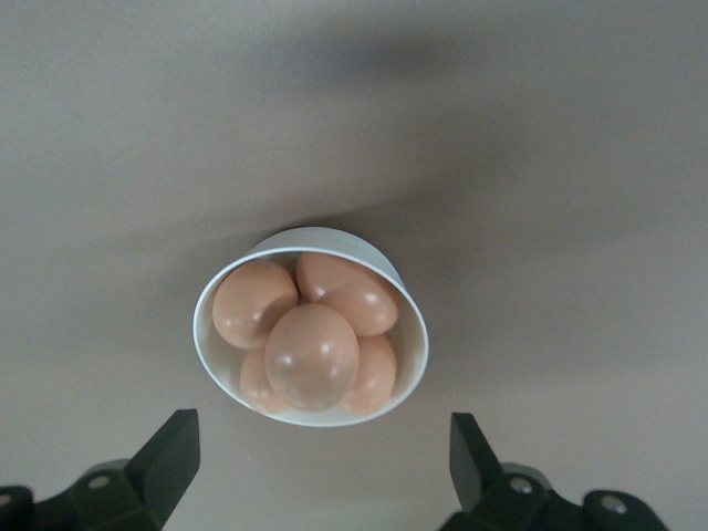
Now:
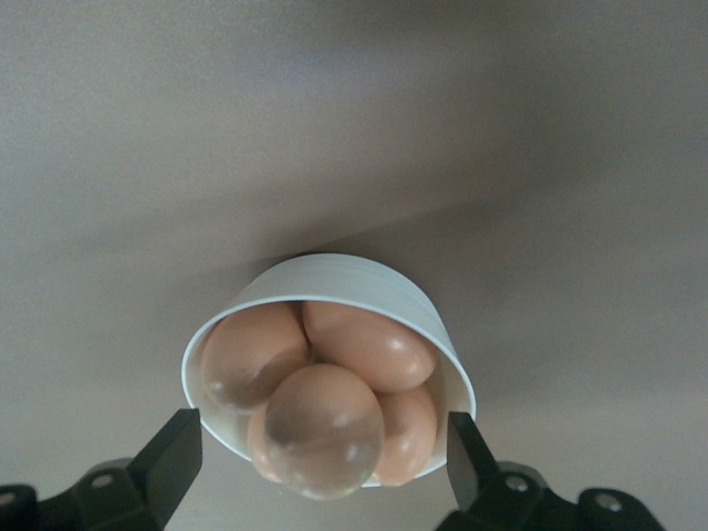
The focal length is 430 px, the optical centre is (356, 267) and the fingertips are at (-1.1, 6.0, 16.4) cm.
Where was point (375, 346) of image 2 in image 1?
[353, 294]
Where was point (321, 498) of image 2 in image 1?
[306, 417]
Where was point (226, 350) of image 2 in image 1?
[234, 294]
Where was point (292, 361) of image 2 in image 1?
[286, 305]
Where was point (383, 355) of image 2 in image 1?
[359, 302]
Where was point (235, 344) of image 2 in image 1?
[241, 289]
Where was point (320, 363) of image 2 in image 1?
[310, 303]
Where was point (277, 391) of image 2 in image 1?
[274, 327]
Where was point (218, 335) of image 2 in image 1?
[228, 283]
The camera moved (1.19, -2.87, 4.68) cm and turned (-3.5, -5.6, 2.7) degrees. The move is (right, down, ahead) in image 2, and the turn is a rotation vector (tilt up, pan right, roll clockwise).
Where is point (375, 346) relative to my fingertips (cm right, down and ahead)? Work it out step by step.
Match in image 1: (353, 294)
Lens distortion: small
With the camera's turn undone = (353, 294) rotated by (3.5, 5.6, -2.7) degrees = (396, 267)
Shift in y = 267 - 346 = -79 px
Pixels from centre = 267 - 267 = 0 px
Depth = (focal length · move down - pixels from centre · move ahead) / shift = (430 · (-2.87) - 0 · 4.68) / (-79) = (-1234.1 - 0) / (-79) = -1234.1 / (-79) = 15.6 cm
Right of the camera = (x - centre x) · depth / focal length = (375 - 356) · 15.6 / 430 = 0.7 cm
Down from the camera = (y - centre y) · depth / focal length = (346 - 267) · 15.6 / 430 = 2.9 cm
From the fingertips = (right, down, depth) - fingertips = (0.7, 2.9, 15.6) - (-1.1, 6.0, 16.4) = (1.8, -3.1, -0.8) cm
Between the fingers? no
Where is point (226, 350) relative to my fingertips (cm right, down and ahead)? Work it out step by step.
Match in image 1: (234, 294)
Lens distortion: small
With the camera's turn undone = (234, 294) rotated by (3.5, 5.6, -2.7) degrees = (279, 272)
Shift in y = 272 - 350 = -78 px
Pixels from centre = 272 - 267 = 5 px
Depth = (focal length · move down - pixels from centre · move ahead) / shift = (430 · (-2.87) - 5 · 4.68) / (-78) = (-1234.1 - 23.4) / (-78) = -1257.5 / (-78) = 16.1 cm
Right of the camera = (x - centre x) · depth / focal length = (226 - 356) · 16.1 / 430 = -4.9 cm
Down from the camera = (y - centre y) · depth / focal length = (350 - 267) · 16.1 / 430 = 3.1 cm
From the fingertips = (right, down, depth) - fingertips = (-4.9, 3.1, 16.1) - (-1.1, 6.0, 16.4) = (-3.8, -2.9, -0.3) cm
Between the fingers? no
